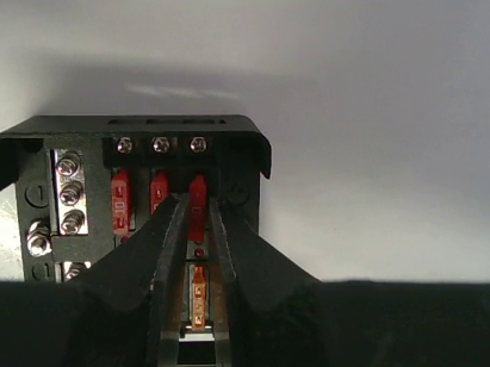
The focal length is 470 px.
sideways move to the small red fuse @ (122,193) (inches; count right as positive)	-0.8
